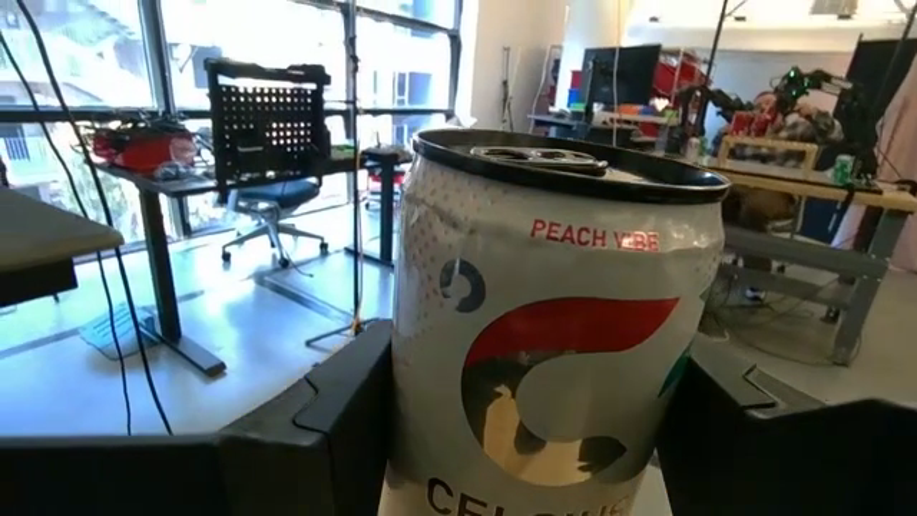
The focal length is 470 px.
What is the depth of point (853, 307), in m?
2.27
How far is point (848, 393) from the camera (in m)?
2.11
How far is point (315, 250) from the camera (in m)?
3.33
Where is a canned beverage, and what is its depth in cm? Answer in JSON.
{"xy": [559, 257], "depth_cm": 6.2}
